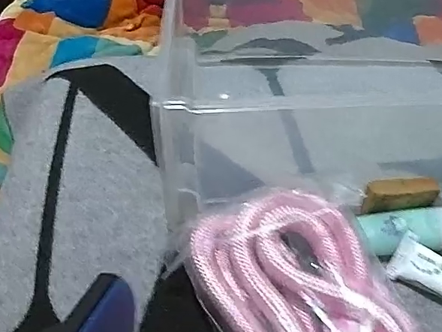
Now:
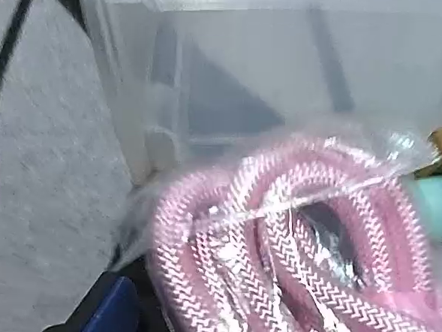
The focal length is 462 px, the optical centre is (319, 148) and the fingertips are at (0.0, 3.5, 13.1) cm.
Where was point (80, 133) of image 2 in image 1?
[127, 197]
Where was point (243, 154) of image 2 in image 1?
[242, 201]
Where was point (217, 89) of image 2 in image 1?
[220, 164]
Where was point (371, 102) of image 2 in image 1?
[327, 166]
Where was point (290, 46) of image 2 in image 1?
[268, 134]
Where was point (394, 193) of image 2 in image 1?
[340, 220]
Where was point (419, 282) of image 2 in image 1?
[359, 274]
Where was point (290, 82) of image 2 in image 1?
[267, 157]
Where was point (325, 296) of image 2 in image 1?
[299, 281]
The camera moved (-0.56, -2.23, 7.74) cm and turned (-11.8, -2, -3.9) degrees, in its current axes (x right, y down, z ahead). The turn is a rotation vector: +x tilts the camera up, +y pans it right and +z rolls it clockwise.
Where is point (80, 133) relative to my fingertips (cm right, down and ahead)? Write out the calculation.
Match in image 1: (127, 197)
Lens distortion: too large to triangulate
Depth ≈ 15.1 cm
Right of the camera ≈ -8.6 cm
Down from the camera ≈ -0.6 cm
From the fingertips = (right, down, depth) - fingertips = (-8.6, -0.6, 15.1) - (0.0, 3.5, 13.1) = (-8.6, -4.1, 2.0) cm
Between the fingers? no
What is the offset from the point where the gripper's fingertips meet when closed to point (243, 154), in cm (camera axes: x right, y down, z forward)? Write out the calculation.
Match in image 1: (242, 201)
Lens distortion: small
Corrected for the turn = (242, 201) rotated by (11.8, 2, 3.9) degrees = (258, 101)
Shift in y = 101 - 154 = -53 px
Pixels from centre = 101 - 148 = -47 px
Depth = (focal length × move down - pixels from centre × move ahead) / shift = (462 × (-2.23) - (-47) × 7.74) / (-53) = (-1030.26 - (-363.78)) / (-53) = -666.48 / (-53) = 12.6 cm
Right of the camera = (x - centre x) × depth / focal length = (243 - 319) × 12.6 / 462 = -2.1 cm
Down from the camera = (y - centre y) × depth / focal length = (154 - 148) × 12.6 / 462 = 0.2 cm
From the fingertips = (right, down, depth) - fingertips = (-2.1, 0.2, 12.6) - (0.0, 3.5, 13.1) = (-2.1, -3.3, -0.5) cm
Between the fingers? no
